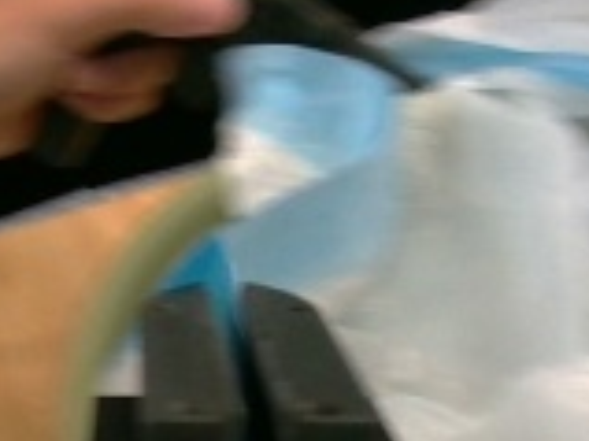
**The surface at x=90, y=261 from the surface at x=175, y=416, distance? I need it in centimetres.**
46.4

**Depth estimate for the surface at x=175, y=416, please. I need it in centimetres.**
7.5

**Estimate the extra distance from the camera to the surface at x=5, y=124 compared with the surface at x=224, y=350. I need it in centimetres.**
20.5

**What distance separates the surface at x=79, y=150 from the camera? I need it in centimetres.**
31.6

**how far is it the surface at x=224, y=350 to the surface at x=161, y=68
I need it in centimetres.**
21.8

**How much distance separates the camera from the surface at x=161, y=68? I need it in centimetres.**
29.4

